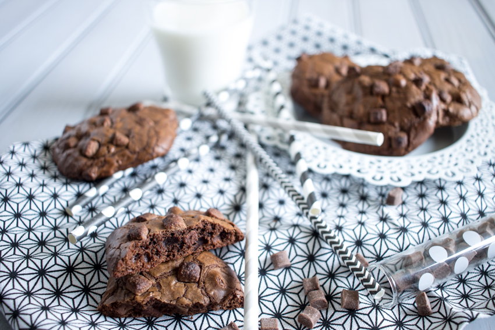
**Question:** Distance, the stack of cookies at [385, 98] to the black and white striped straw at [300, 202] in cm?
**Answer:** 9.1 centimeters.

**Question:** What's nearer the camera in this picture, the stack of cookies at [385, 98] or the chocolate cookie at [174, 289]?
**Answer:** The chocolate cookie.

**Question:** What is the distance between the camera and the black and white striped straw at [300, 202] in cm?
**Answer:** 27.9 centimeters.

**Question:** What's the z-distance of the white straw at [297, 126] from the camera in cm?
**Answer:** 31.6 centimeters.

